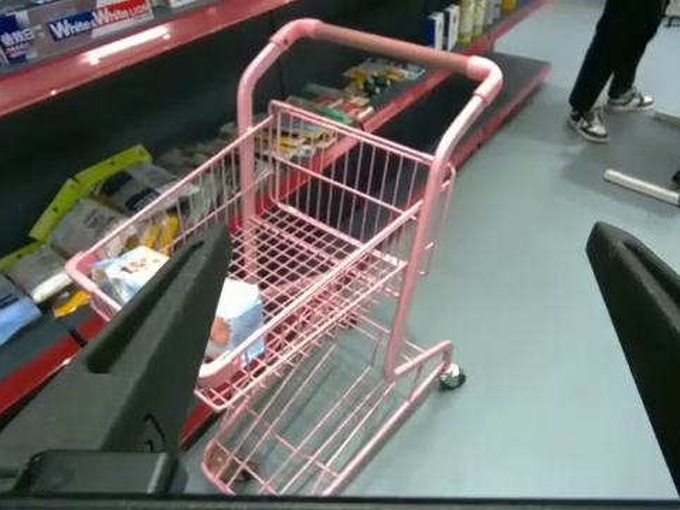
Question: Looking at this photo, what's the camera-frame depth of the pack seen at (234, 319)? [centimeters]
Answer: 59.5 cm from the camera.

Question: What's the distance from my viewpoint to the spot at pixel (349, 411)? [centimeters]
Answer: I'd estimate 123.3 cm.

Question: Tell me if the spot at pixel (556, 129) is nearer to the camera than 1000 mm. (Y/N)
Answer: N

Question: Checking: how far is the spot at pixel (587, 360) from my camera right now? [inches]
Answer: The camera is 52.2 in from the spot at pixel (587, 360).

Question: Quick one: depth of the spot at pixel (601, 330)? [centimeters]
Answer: It's roughly 139.8 cm from the lens.

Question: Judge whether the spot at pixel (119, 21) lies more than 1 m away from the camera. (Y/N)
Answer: N

